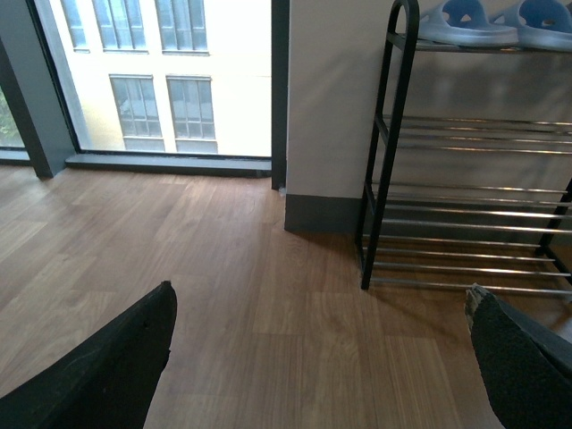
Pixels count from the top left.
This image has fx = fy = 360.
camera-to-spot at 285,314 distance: 732 millimetres
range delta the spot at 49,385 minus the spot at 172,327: -32 millimetres
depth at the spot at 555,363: 70 millimetres
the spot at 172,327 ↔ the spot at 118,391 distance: 23 millimetres
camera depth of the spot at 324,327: 704 millimetres
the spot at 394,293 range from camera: 784 millimetres
